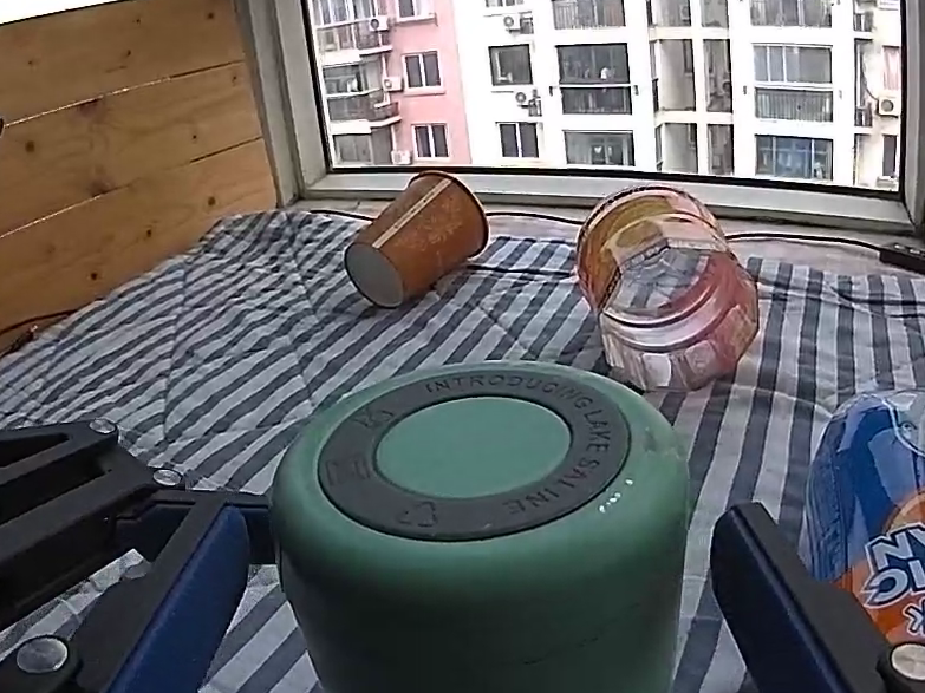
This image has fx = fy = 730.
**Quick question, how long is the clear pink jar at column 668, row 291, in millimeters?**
111 millimeters.

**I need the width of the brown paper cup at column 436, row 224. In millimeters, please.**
60 millimeters.

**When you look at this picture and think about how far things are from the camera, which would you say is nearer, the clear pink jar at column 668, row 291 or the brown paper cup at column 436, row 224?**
The clear pink jar.

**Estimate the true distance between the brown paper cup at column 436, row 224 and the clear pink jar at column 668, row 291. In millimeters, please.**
199 millimeters.

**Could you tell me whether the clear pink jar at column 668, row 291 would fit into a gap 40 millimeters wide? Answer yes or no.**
No.

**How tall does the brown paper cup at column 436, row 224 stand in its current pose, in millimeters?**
67 millimeters.

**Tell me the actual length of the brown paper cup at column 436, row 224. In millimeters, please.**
103 millimeters.

